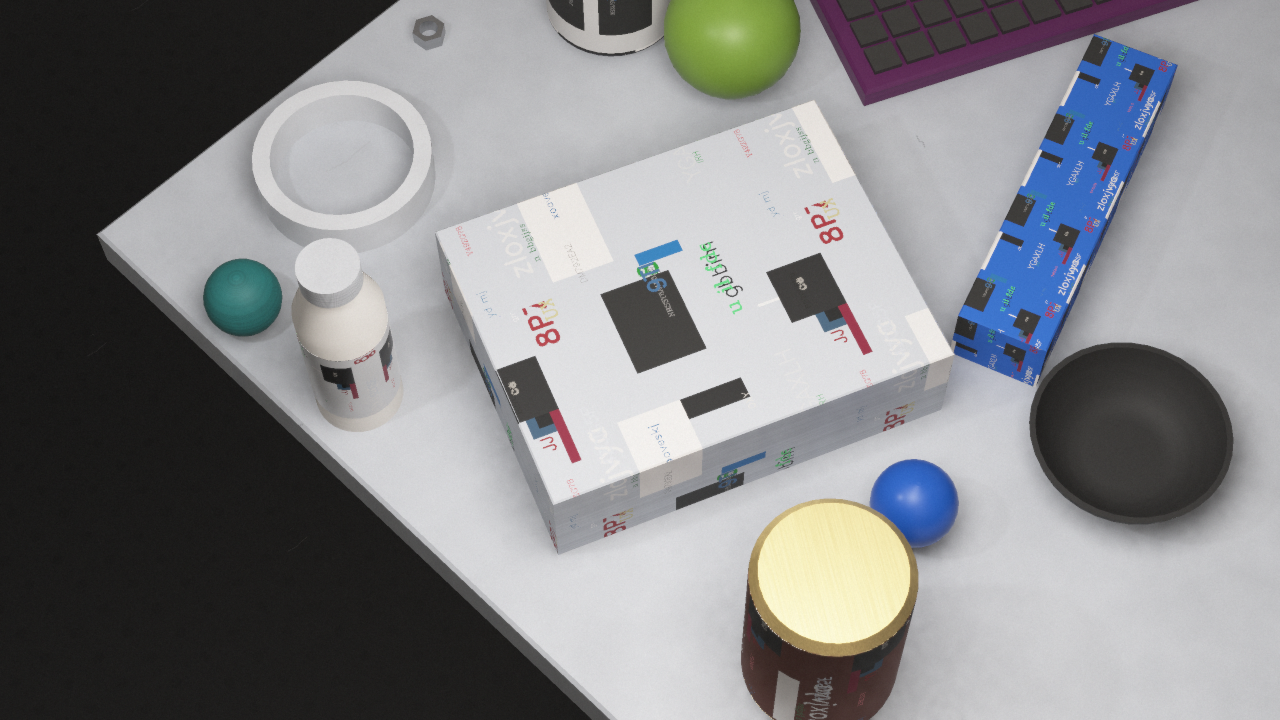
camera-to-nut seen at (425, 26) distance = 48.9 inches.
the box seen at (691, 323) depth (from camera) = 42.7 inches.
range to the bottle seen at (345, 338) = 41.1 inches.
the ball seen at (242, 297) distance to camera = 44.1 inches.
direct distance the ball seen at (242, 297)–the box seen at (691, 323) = 9.0 inches.
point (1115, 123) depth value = 45.8 inches.
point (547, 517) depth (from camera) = 42.5 inches.
